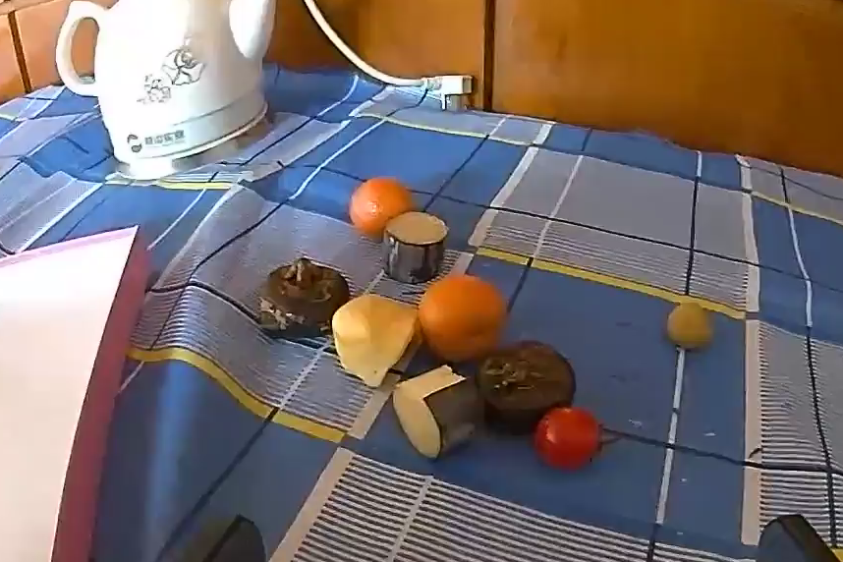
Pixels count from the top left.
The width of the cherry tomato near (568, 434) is 2.8 centimeters.
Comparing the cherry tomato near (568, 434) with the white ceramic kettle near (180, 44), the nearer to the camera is the cherry tomato.
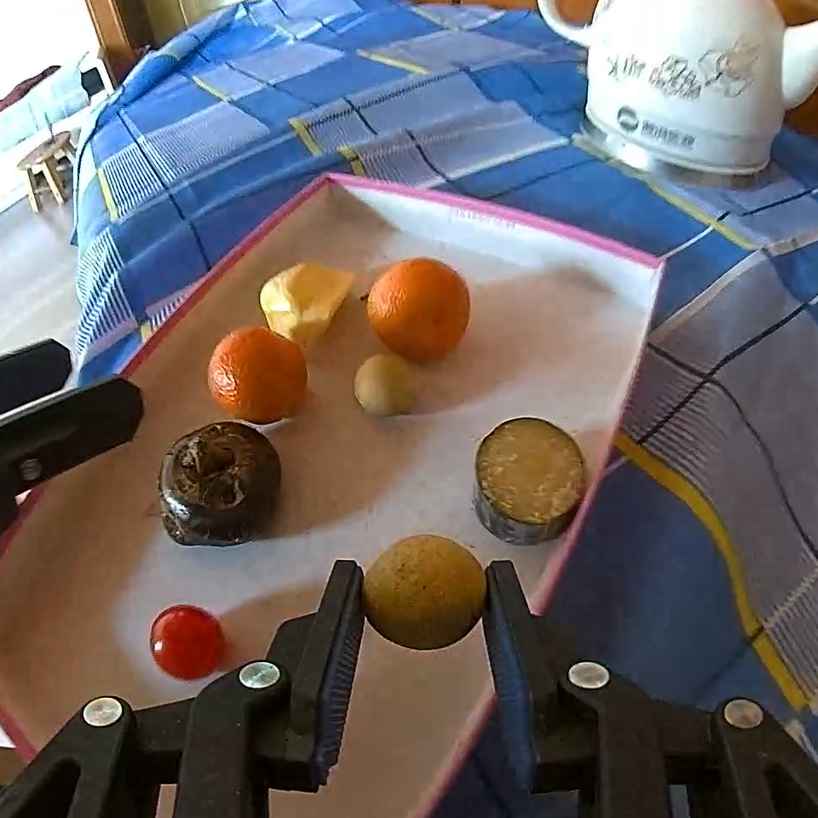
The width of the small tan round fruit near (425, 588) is 2.6 centimeters.
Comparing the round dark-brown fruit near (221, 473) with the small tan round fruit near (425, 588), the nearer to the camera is the small tan round fruit.
